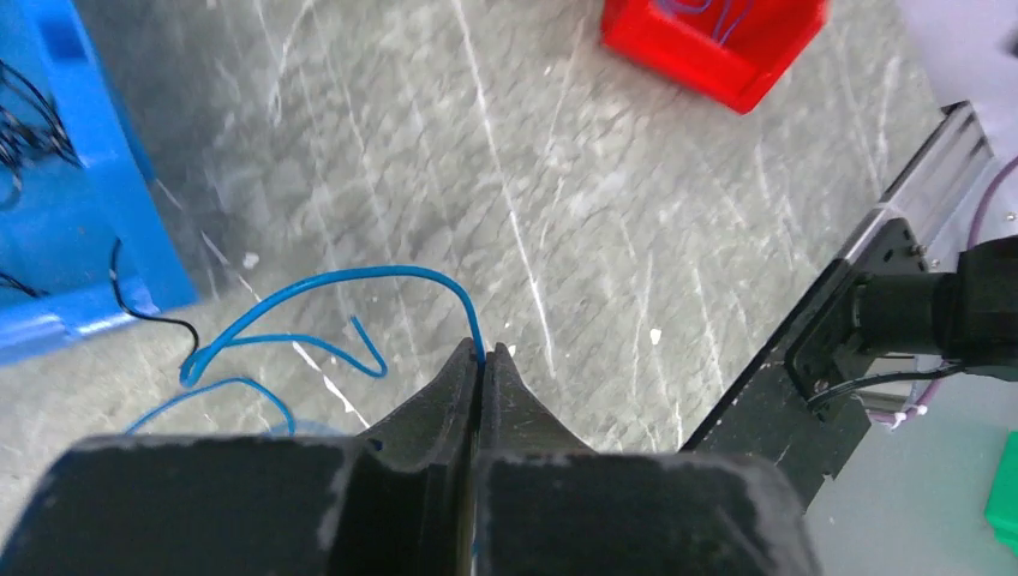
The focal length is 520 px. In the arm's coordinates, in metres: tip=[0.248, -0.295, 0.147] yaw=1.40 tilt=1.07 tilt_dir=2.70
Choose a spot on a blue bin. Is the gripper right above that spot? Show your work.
Blue bin: pixel (83, 207)
Where the gripper would land: (383, 352)
Error right in the image ≈ -0.128 m
Error up in the image ≈ 0.058 m
Image right, in the arm's axes = (cos(yaw), sin(yaw)) = (cos(1.40), sin(1.40)) = (0.170, 0.985)
Image up, in the arm's axes = (-sin(yaw), cos(yaw)) = (-0.985, 0.170)
Move = error right · image right + error up · image up = -0.128 · (0.170, 0.985) + 0.058 · (-0.985, 0.170) = (-0.079, -0.116) m
Target = tip + move = (0.248, -0.295) + (-0.079, -0.116) = (0.169, -0.411) m
Distance to move = √((-0.079)² + (-0.116)²) = 0.140 m
Lined up (within 0.02 m)? 0.140 ≥ 0.02, so no
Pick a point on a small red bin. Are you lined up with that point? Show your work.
Small red bin: pixel (732, 71)
Where the gripper would land: (383, 352)
Error right in the image ≈ 0.201 m
Error up in the image ≈ 0.180 m
Image right, in the arm's axes = (cos(yaw), sin(yaw)) = (cos(1.40), sin(1.40)) = (0.170, 0.985)
Image up, in the arm's axes = (-sin(yaw), cos(yaw)) = (-0.985, 0.170)
Move = error right · image right + error up · image up = 0.201 · (0.170, 0.985) + 0.180 · (-0.985, 0.170) = (-0.143, 0.229) m
Target = tip + move = (0.248, -0.295) + (-0.143, 0.229) = (0.105, -0.066) m
Distance to move = √((-0.143)² + 0.229²) = 0.270 m
Lined up (within 0.02 m)? 0.270 ≥ 0.02, so no
